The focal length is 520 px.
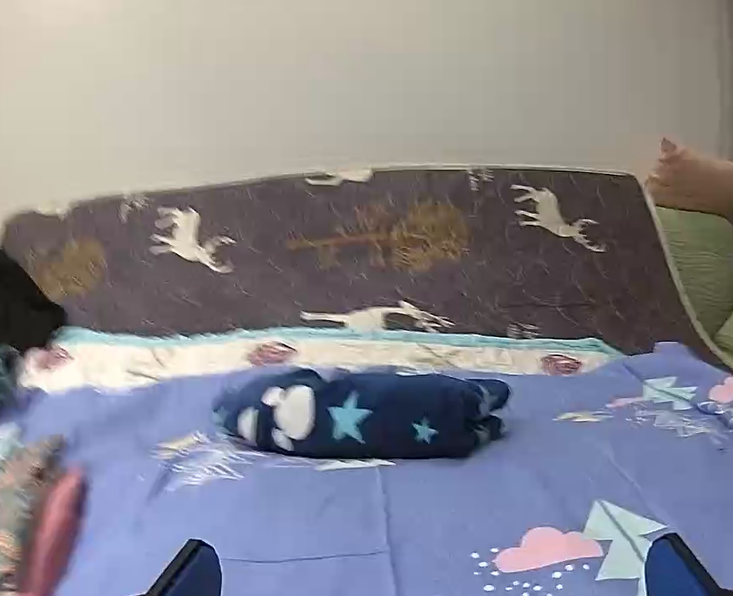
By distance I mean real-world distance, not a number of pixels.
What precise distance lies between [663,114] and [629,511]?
4.906 ft

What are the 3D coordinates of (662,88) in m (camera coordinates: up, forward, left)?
(0.745, 1.397, -0.930)

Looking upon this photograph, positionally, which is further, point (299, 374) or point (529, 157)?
point (529, 157)

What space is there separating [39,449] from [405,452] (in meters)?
0.477

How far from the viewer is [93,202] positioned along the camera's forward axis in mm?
1344

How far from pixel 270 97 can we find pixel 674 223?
1226 mm

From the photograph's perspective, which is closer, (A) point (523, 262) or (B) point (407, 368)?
(B) point (407, 368)

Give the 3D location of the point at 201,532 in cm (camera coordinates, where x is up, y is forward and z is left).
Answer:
(-19.4, 39.5, 14.9)

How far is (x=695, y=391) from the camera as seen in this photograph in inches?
27.65

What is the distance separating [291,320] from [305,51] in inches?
31.99

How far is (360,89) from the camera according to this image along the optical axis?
1.398 meters

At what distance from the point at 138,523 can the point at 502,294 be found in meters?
0.954

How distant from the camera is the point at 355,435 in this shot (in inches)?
21.88

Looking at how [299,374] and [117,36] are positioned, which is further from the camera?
[117,36]

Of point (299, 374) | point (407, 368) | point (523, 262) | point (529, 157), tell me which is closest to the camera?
point (299, 374)

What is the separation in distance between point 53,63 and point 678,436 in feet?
6.365

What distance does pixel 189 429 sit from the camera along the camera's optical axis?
71.4 cm

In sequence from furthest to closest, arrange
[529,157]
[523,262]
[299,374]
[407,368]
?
[529,157], [523,262], [407,368], [299,374]

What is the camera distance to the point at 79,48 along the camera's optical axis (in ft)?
4.446

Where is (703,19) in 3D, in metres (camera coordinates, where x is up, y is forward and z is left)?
(1.070, 1.341, -1.116)

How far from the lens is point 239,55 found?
137.7cm

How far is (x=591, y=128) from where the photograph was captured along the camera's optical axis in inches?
55.62

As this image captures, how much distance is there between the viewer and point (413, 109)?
4.610ft
